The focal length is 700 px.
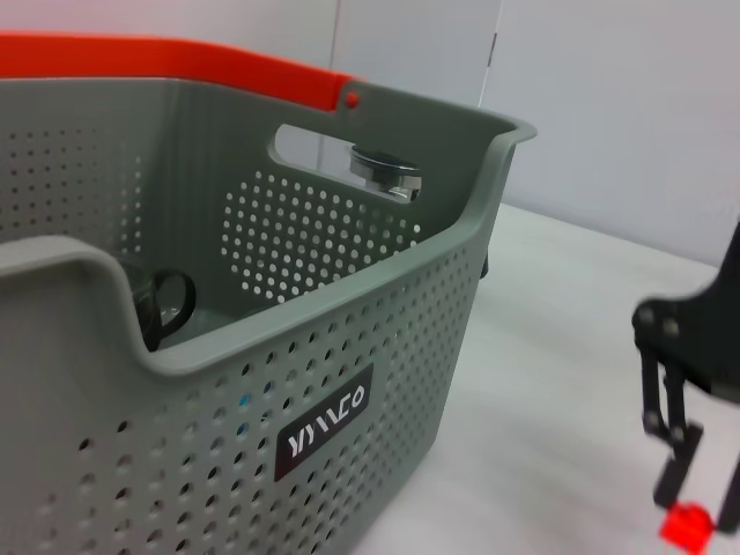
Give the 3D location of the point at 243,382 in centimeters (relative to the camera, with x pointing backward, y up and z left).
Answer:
(-20.1, -2.9, 3.4)

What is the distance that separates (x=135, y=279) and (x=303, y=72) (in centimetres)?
16.9

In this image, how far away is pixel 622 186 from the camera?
0.872 m

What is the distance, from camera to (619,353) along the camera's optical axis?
1.875 feet

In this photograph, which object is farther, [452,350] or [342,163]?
[342,163]

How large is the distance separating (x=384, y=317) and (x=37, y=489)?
138 mm

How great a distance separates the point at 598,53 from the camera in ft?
2.775

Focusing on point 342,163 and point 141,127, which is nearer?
point 141,127

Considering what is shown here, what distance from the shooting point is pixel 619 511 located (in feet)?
1.282

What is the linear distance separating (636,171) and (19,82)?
0.706 metres

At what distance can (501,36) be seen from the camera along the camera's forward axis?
0.898 m

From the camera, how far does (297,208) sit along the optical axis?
0.458 meters

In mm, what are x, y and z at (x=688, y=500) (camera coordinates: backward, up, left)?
(-409, -126, -188)

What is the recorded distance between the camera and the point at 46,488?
157mm

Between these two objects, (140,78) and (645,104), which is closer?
(140,78)

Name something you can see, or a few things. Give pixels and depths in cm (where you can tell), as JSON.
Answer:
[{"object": "storage bin", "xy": [242, 383], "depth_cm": 20.0}, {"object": "red block", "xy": [687, 525]}]

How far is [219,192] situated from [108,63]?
0.348 ft

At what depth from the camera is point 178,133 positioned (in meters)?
0.462
